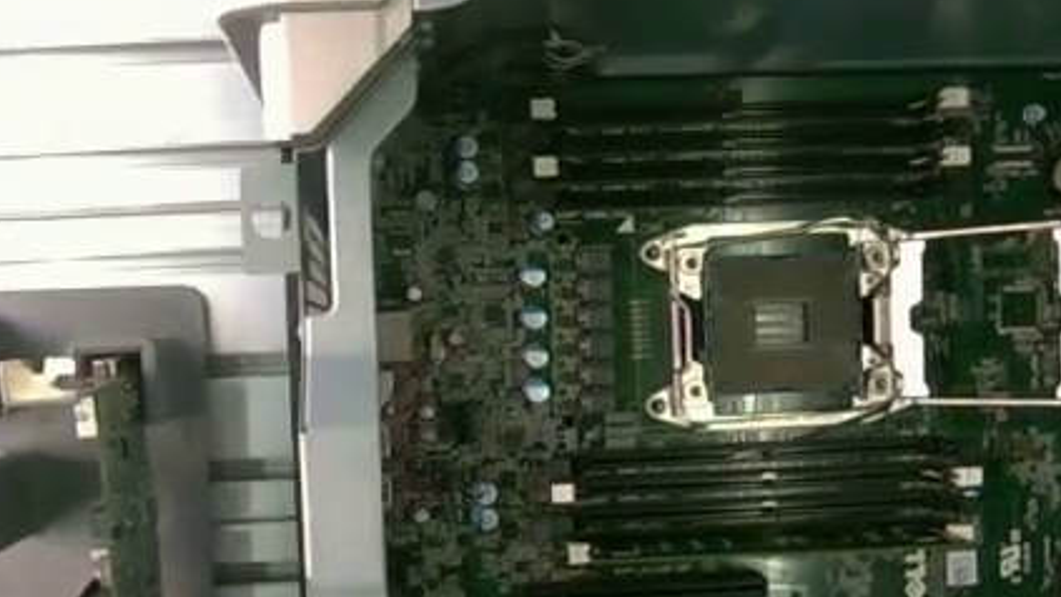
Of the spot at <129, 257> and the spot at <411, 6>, the spot at <129, 257> is lower.
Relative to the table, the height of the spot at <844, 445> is 17 millimetres.
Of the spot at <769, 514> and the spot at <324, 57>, the spot at <324, 57> is higher.
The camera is 375 millimetres above the table.
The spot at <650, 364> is 16 millimetres above the table.
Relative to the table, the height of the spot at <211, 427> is 0 millimetres.
